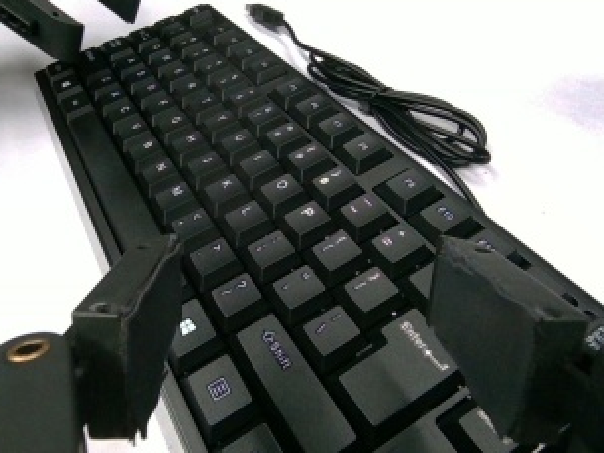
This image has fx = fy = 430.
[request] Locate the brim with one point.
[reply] Not in view
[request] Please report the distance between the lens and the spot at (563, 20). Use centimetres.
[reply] 29.1
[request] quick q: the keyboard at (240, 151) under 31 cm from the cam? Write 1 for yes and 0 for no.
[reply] 1
